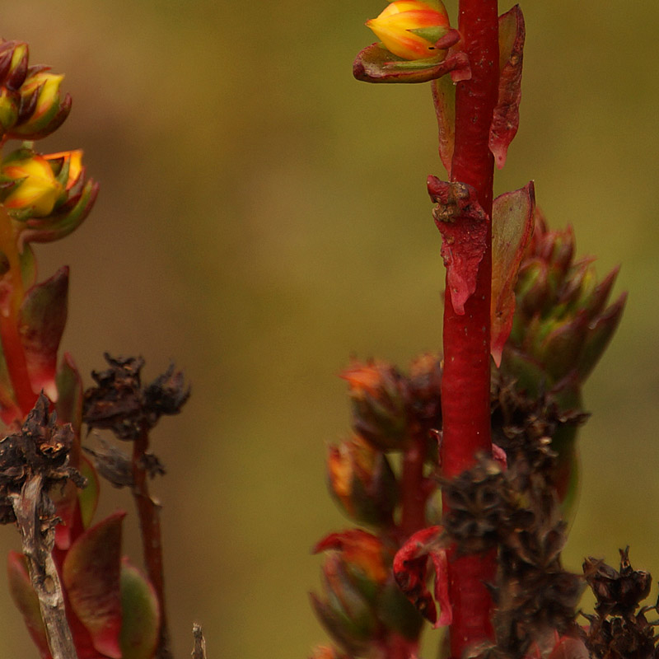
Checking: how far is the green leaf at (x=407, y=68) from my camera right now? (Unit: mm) 187 mm.
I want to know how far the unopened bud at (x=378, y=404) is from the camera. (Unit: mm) 234 mm.
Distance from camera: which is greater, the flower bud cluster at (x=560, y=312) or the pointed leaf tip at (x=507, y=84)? The flower bud cluster.
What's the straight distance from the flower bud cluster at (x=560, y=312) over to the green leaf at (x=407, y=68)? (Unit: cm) 7 cm.
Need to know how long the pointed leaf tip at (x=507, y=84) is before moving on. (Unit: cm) 2 cm.
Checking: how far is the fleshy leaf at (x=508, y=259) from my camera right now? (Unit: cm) 20 cm.
